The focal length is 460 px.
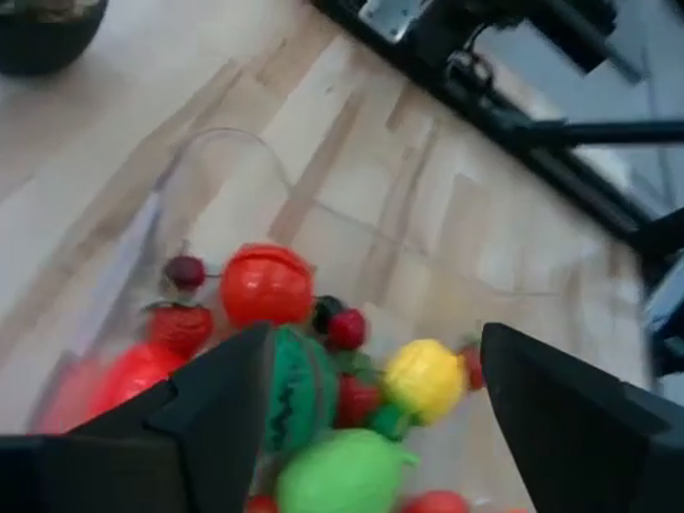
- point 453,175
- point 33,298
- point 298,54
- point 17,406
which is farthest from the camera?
point 453,175

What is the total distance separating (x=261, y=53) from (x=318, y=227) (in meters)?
0.175

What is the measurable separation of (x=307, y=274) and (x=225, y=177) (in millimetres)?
114

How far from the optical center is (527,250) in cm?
47.1

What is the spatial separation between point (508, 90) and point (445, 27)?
0.165m

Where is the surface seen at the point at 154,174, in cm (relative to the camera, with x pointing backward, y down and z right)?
(-30.4, -5.4, -12.4)

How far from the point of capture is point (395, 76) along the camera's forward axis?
49.5 centimetres

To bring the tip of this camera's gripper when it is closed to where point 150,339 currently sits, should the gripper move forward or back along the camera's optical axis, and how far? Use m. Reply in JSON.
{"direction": "forward", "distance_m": 0.121}

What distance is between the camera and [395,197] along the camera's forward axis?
40.9 centimetres

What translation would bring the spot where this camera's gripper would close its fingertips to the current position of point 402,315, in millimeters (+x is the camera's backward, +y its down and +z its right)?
(-243, 25, 37)

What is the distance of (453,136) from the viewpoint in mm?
499

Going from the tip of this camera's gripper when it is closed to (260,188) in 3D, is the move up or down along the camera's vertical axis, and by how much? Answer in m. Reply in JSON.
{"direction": "up", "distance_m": 0.070}

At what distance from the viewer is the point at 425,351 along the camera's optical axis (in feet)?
0.953

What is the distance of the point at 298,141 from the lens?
0.382 meters

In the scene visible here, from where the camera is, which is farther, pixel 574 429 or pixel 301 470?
pixel 301 470

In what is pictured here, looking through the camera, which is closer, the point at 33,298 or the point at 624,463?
the point at 624,463

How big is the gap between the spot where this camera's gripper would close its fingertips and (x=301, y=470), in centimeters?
14.9

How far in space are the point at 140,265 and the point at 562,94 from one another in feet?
2.141

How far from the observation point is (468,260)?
0.419 meters

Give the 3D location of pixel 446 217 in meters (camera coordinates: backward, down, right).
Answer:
(-0.431, -0.036, 0.097)

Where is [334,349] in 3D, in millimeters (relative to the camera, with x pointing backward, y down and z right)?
(-283, 57, -5)

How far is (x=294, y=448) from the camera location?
22.3cm

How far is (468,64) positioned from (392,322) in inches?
12.98

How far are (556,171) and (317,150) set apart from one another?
0.312m

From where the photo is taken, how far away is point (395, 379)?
0.282 meters

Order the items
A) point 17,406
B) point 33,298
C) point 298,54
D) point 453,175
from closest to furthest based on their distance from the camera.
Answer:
1. point 17,406
2. point 33,298
3. point 298,54
4. point 453,175

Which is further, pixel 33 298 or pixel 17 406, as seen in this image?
pixel 33 298
